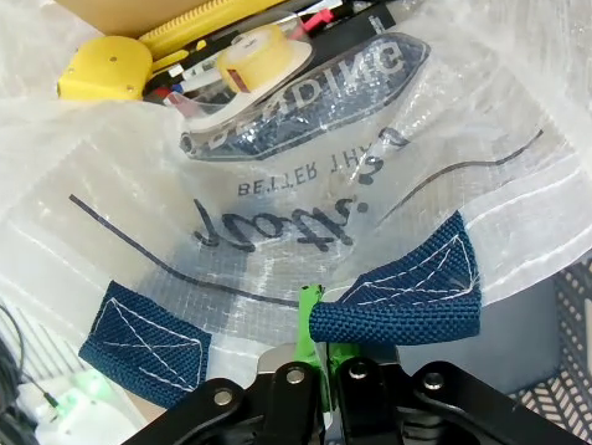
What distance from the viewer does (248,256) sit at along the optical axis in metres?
0.184

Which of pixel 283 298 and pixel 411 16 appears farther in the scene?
pixel 411 16

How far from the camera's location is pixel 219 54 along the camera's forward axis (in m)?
0.275

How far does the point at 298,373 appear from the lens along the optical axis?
0.327 ft

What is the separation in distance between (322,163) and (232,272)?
0.064m

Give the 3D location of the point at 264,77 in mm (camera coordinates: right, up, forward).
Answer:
(-17, 83, 248)

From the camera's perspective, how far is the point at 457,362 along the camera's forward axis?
0.407 meters

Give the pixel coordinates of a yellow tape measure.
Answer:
(104, 71)

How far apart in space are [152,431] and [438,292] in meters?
0.079

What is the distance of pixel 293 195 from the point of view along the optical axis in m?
0.203

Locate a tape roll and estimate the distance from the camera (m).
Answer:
[258, 59], 0.249 m

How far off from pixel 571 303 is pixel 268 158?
340 millimetres

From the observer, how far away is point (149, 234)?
0.182 m

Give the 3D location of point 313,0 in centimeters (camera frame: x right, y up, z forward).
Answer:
(1.3, 14.7, 27.4)

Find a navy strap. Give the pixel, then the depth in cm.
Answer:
(401,295), 11.7 cm

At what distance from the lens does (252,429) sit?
9.0cm

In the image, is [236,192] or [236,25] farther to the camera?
[236,25]

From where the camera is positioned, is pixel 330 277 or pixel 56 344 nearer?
pixel 330 277

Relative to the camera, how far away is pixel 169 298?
0.533 feet

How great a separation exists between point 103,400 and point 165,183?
24.94 inches
